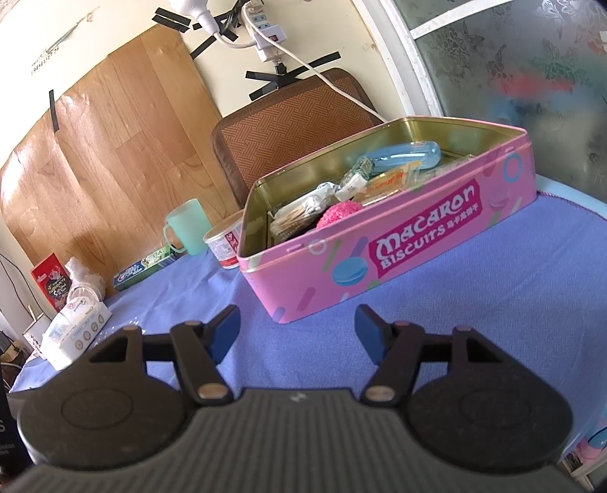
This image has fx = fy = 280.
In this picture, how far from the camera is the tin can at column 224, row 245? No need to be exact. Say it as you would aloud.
fourteen inches

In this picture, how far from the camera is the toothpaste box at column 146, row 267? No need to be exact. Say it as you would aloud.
twenty-three inches

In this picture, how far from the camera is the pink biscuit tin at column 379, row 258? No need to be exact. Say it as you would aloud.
eight inches

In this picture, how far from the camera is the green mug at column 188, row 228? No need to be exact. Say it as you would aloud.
twenty-one inches

